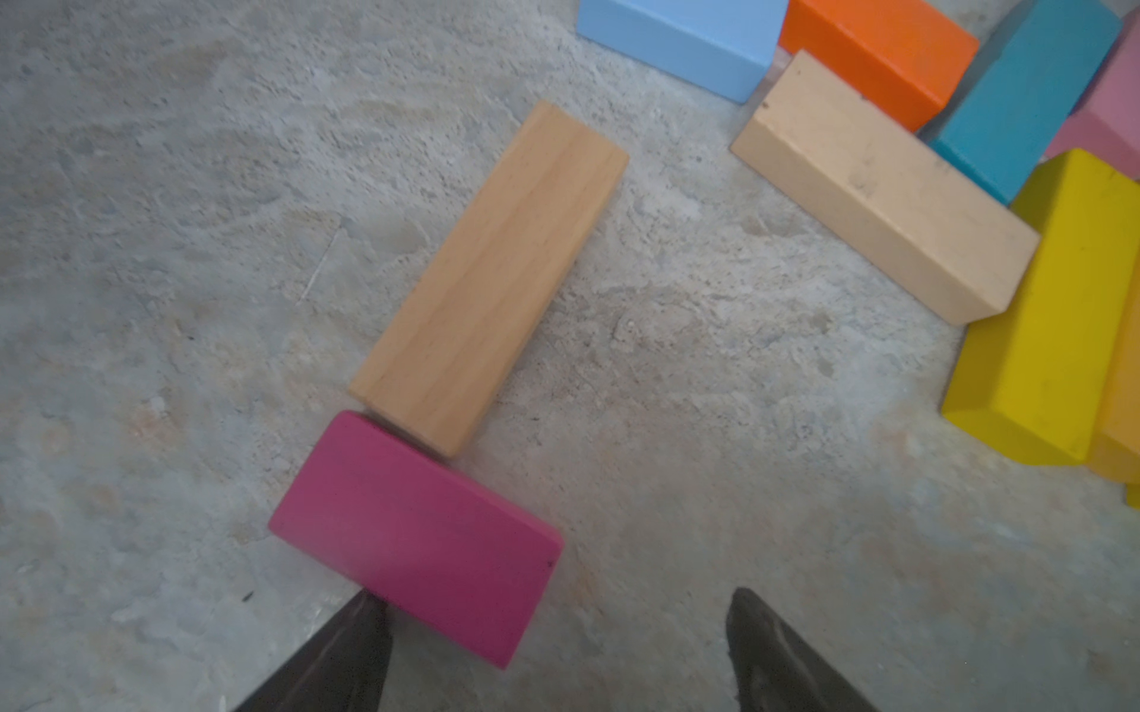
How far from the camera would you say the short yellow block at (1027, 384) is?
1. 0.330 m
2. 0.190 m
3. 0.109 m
3
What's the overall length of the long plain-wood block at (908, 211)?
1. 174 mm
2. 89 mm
2
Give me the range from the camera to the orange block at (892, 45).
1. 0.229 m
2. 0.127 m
2
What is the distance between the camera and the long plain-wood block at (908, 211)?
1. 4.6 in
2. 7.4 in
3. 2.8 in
1
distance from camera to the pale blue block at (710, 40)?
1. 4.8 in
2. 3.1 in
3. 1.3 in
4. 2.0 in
1
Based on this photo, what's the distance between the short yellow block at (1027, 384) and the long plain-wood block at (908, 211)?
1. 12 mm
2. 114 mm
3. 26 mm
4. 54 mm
4
